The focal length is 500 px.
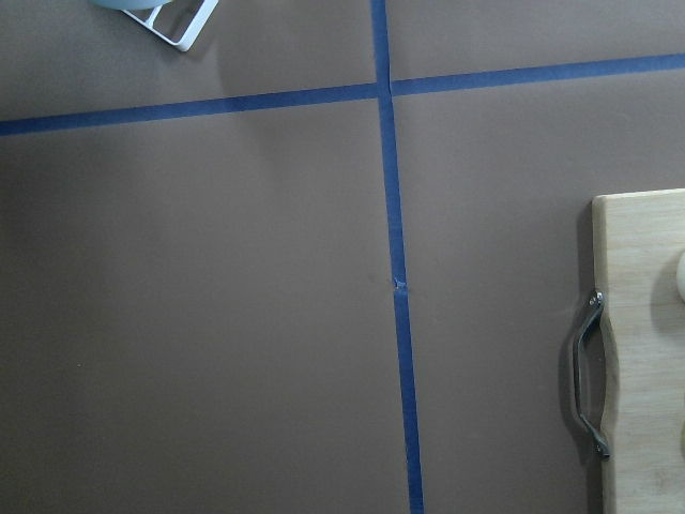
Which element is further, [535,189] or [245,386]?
[245,386]

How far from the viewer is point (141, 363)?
0.362m

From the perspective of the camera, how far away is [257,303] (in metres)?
0.353

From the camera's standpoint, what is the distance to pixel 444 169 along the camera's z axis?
1.110ft

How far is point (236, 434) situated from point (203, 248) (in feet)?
0.449

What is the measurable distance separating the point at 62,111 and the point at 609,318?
398 mm

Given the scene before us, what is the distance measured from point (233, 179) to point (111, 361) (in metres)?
0.160

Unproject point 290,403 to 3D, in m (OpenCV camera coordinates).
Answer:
(-0.038, 0.103, 0.359)

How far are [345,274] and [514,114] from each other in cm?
15.7

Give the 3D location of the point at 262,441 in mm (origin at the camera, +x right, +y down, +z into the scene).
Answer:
(-58, 132, 362)

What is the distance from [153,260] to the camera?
0.354m

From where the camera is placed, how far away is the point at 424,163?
339 mm

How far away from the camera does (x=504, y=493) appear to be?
356 millimetres

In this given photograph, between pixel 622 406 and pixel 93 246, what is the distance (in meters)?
0.380

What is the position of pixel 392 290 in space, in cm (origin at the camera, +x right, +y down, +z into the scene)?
(3.4, 2.2, 34.8)

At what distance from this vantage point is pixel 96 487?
37.2 cm

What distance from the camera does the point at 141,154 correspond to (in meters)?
0.348

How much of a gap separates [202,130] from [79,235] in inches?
4.59

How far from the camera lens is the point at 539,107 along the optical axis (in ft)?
1.087

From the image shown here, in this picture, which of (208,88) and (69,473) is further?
(69,473)

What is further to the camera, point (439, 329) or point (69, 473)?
point (69, 473)
